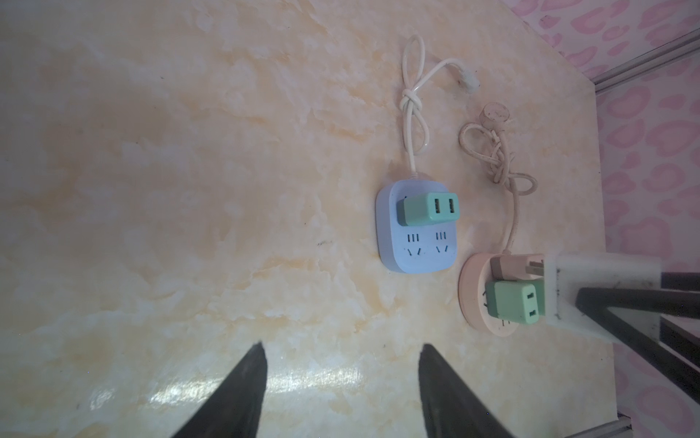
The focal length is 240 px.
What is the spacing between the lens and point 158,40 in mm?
208

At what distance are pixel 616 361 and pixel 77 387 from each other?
86.6 centimetres

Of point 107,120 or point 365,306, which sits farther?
point 365,306

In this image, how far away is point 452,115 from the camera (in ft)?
1.188

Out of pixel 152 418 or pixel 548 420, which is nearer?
pixel 152 418

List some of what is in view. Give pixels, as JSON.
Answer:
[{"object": "pink cord", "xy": [500, 163]}, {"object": "white cord", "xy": [411, 102]}]

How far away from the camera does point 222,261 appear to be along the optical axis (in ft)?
0.694

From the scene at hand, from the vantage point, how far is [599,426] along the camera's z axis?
446 millimetres

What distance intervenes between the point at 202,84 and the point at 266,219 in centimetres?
12.6

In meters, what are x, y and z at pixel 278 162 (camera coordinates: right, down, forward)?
(-0.063, -0.051, 0.241)

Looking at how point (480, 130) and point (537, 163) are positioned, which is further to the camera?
point (537, 163)

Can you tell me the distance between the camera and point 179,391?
0.189 meters

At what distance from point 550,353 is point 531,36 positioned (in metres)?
0.558

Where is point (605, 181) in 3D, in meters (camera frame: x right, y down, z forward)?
(0.636, -0.084, 0.588)

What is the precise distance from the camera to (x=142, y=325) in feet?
0.602

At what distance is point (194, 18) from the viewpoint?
0.730 ft

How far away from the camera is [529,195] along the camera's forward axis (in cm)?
42.7

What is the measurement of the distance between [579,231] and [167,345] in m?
0.685
